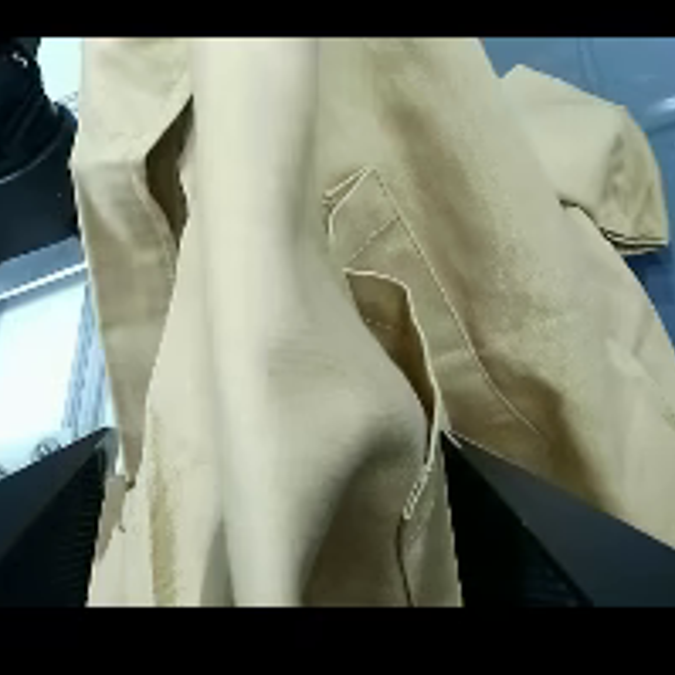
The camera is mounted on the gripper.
is the camera less than 44 inches away from the surface at column 35, row 198
Yes or no?

Yes

Which is closer: the surface at column 49, row 306, the surface at column 72, row 425?

The closer one is the surface at column 72, row 425.

If you measured from the camera, would the surface at column 39, row 232 or the surface at column 557, row 164 be closer?

I'd say the surface at column 557, row 164.

Is the surface at column 69, row 205 nearer the camera than the surface at column 602, row 113, or is it the reverse?

It looks like the surface at column 602, row 113 is nearer.

What is the true 3D distance from the surface at column 602, row 113 to the surface at column 49, row 306 in inches?

Close to 17.4 inches.

